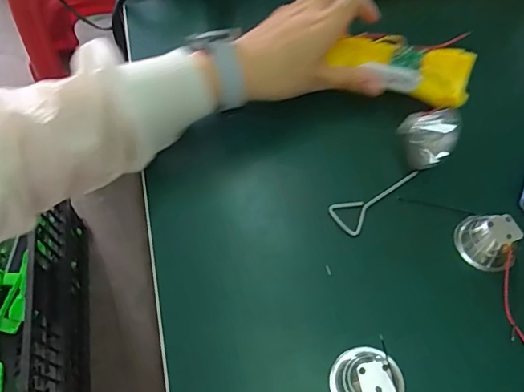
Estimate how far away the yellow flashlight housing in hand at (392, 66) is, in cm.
37.6
